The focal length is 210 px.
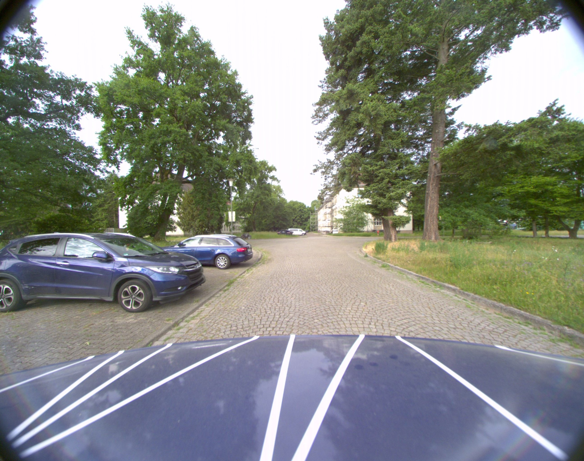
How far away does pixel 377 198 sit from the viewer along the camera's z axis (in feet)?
49.5

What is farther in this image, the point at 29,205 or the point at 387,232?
the point at 29,205

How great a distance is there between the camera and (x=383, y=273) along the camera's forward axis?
8.16m

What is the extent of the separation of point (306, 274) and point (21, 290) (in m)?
7.03

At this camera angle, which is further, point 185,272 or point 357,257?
point 357,257

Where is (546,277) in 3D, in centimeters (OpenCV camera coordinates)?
(631, 112, 510)

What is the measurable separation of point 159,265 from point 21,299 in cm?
244

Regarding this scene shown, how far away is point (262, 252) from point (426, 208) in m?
12.9

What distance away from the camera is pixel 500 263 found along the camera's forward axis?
7068mm

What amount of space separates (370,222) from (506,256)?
42591mm

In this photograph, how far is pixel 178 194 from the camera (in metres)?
21.6

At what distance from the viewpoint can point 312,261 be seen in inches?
441

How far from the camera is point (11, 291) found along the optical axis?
391 cm

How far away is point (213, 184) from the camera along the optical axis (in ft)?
79.5

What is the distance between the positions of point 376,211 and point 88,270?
16465 millimetres

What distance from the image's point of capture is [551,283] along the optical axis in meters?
4.63

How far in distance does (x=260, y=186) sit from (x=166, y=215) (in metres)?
36.6

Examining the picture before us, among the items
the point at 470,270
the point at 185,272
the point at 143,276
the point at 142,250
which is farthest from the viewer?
the point at 470,270

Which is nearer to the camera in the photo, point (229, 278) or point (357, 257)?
point (229, 278)

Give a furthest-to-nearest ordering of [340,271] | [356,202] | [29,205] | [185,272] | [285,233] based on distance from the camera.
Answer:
[356,202] → [285,233] → [29,205] → [340,271] → [185,272]

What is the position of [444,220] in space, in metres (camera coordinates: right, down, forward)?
(10.66, -0.86, 14.45)

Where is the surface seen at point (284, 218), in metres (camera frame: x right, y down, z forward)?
(-3.52, -5.28, 78.45)

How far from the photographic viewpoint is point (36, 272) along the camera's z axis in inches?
157
